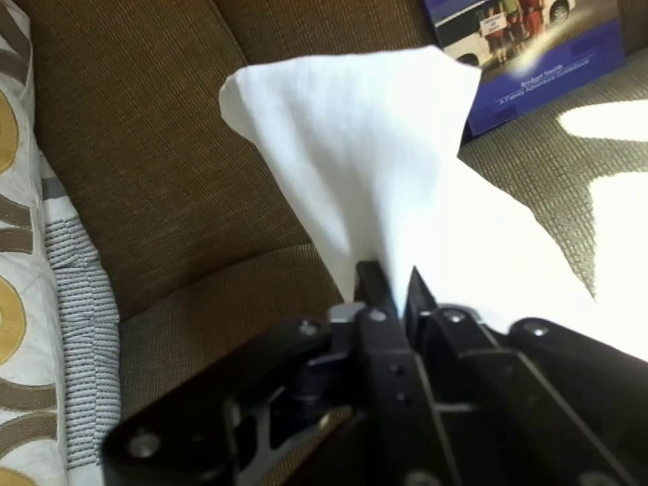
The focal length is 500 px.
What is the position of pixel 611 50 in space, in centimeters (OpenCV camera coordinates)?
(27.3, -18.3, 49.2)

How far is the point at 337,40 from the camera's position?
1.589 ft

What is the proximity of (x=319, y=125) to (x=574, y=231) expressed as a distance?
32.4 centimetres

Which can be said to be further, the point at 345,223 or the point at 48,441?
the point at 48,441

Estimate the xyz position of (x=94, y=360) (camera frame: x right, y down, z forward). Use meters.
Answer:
(-0.250, 0.128, 0.523)

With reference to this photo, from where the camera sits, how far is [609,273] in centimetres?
38.6

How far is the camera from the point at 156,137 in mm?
526

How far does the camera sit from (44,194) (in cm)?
51.6

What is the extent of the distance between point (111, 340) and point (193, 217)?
17.5 centimetres

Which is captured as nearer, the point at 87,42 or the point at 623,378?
the point at 623,378

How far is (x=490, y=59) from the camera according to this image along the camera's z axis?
49.0cm

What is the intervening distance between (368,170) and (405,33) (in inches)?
14.98

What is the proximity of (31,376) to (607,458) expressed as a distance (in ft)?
1.442

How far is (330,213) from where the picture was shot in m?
0.164

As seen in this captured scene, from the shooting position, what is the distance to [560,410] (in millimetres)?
89

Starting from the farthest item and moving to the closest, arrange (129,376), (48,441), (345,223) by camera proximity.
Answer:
(129,376), (48,441), (345,223)

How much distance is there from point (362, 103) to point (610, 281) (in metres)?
0.317

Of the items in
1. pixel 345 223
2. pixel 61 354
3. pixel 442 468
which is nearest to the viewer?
pixel 442 468

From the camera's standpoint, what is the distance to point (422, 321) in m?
0.136

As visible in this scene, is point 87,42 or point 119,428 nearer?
point 119,428

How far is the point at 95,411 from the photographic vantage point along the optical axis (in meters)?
0.495

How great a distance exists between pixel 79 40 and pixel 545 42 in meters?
0.445

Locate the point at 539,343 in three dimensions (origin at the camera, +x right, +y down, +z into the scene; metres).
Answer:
(0.050, 0.023, 0.119)
